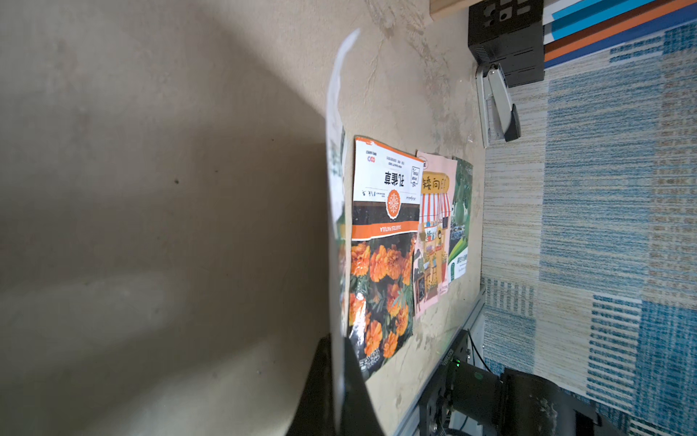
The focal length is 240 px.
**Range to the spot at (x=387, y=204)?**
It's 0.208 metres away.

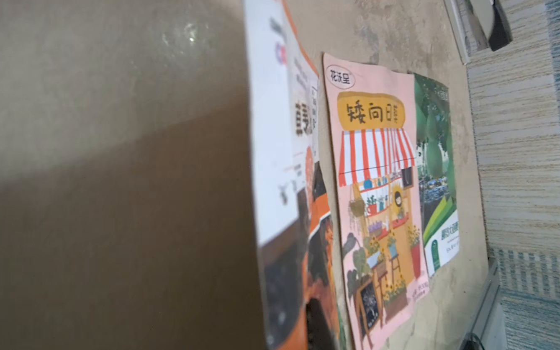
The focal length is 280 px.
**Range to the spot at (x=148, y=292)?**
It's 0.090 metres away.

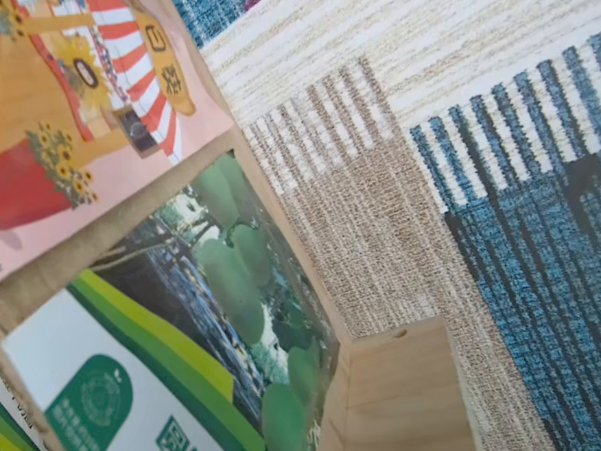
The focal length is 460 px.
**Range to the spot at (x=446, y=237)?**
It's 0.440 metres away.

